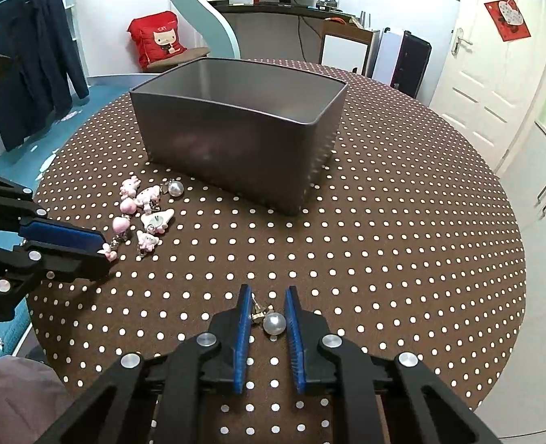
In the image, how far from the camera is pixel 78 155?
206 mm

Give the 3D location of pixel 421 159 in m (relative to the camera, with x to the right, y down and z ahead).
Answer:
(0.159, -0.068, 0.229)

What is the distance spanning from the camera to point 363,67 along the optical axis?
4.083 feet

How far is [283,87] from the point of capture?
0.193m

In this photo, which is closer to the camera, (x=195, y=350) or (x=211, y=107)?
(x=195, y=350)

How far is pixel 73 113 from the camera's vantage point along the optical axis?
867mm

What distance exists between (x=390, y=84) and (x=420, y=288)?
1681 millimetres

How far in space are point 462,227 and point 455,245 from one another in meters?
0.027

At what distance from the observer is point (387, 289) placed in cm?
13.6

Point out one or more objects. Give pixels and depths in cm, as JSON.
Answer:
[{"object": "pearl earring", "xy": [273, 322], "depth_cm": 11.6}]

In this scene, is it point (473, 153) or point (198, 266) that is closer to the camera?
point (198, 266)

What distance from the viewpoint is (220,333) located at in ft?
0.274

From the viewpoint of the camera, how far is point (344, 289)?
136 mm

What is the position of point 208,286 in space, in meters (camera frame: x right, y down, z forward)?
(-0.035, 0.035, 0.131)

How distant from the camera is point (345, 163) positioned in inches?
8.21

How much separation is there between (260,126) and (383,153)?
0.157m

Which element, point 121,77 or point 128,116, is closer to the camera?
point 128,116
